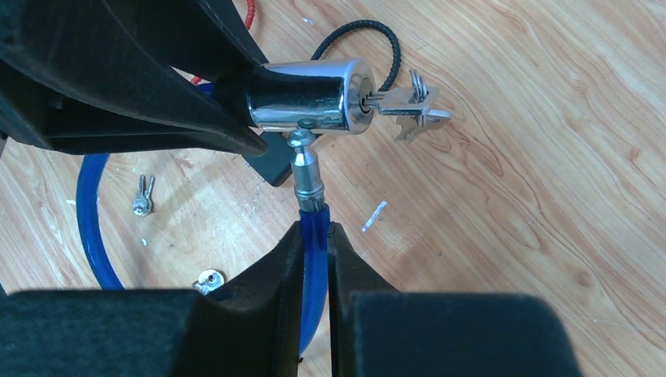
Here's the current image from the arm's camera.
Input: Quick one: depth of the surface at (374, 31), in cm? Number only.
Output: 25.5
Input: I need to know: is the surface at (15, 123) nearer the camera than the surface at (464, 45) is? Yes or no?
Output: Yes
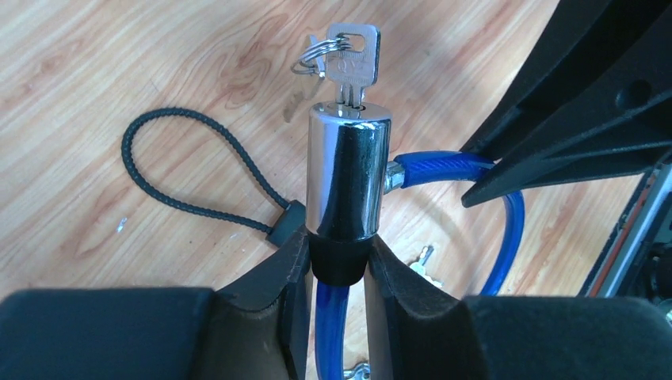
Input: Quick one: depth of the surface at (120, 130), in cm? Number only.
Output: 20.9
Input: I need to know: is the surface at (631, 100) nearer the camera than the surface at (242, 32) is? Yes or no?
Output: Yes
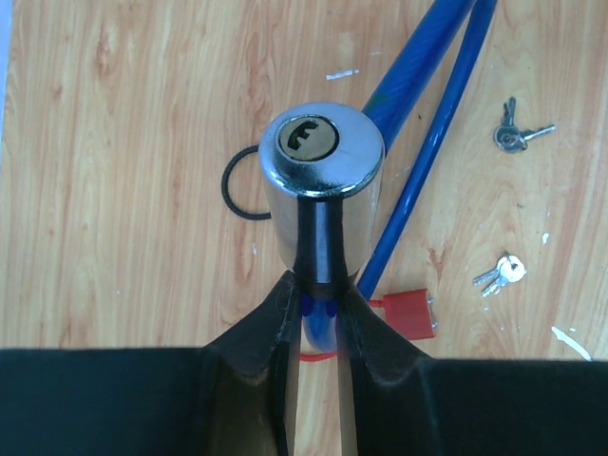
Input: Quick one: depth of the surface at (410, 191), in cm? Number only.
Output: 28.8
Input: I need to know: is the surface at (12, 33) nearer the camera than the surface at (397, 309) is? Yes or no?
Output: No
